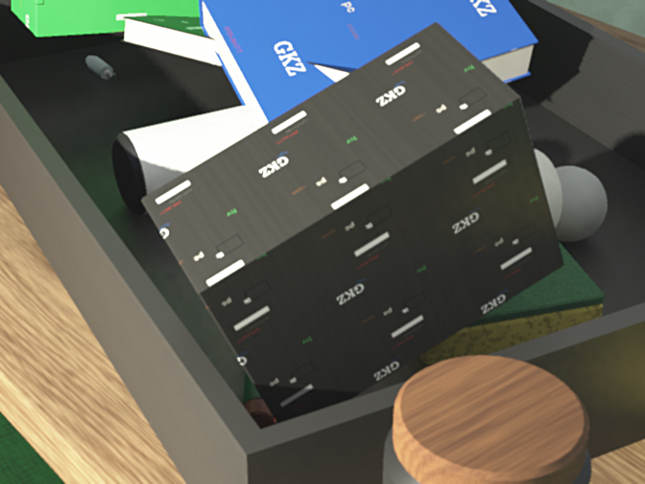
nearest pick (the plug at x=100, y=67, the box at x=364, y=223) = box
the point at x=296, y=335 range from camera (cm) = 53
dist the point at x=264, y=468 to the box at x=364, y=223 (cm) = 11
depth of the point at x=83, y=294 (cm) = 68
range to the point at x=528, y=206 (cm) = 55
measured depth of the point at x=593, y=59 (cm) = 86
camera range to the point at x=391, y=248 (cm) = 53
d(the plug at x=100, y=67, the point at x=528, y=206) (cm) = 50
